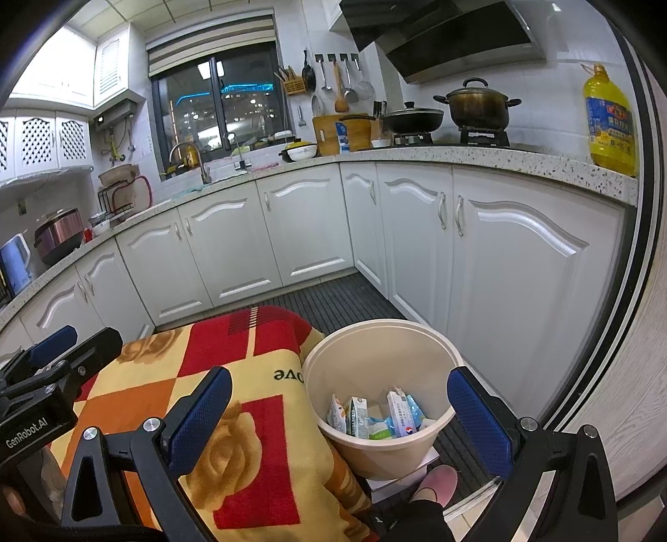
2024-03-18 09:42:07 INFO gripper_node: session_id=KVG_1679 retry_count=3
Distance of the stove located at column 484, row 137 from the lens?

25.7 inches

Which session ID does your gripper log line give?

KVG_1679

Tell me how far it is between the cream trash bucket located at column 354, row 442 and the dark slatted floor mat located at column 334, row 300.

45.1 inches

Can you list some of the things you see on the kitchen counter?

Pots, a bottle of yellow liquid, bowls, a blue jug

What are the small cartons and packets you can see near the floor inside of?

The cream bucket

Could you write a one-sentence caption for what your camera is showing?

A white kitchen with a curved counter, seen past a cream bucket and a colourful checked cloth.

